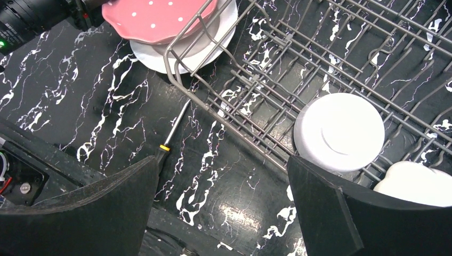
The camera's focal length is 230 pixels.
The cream dish at (416, 184) has a depth from the camera of 262mm.
The left/right gap between the gripper fingers and the cream dish at (416, 184) measures 221mm right.
For the fingers to line up with the upturned white bowl at (338, 130), the hand should shift 134mm right.
